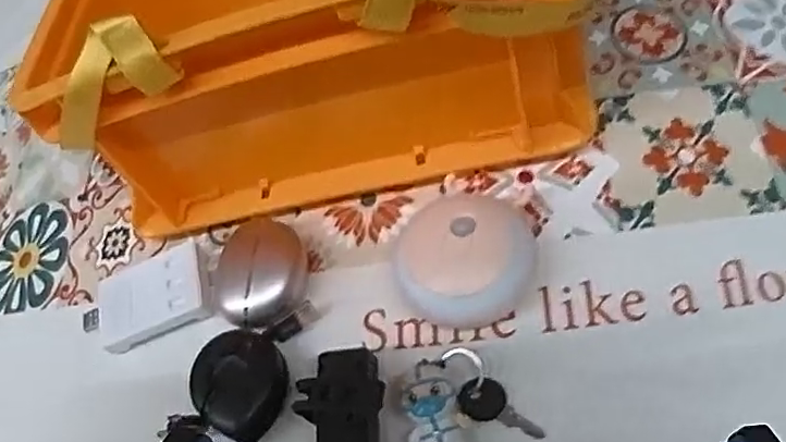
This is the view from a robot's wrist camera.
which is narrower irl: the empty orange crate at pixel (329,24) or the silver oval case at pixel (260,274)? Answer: The silver oval case.
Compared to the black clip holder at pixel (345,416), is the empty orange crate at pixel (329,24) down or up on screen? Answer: Up.
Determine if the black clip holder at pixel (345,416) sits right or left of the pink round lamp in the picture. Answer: Left.
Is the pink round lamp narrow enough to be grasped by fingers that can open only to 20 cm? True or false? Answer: True.
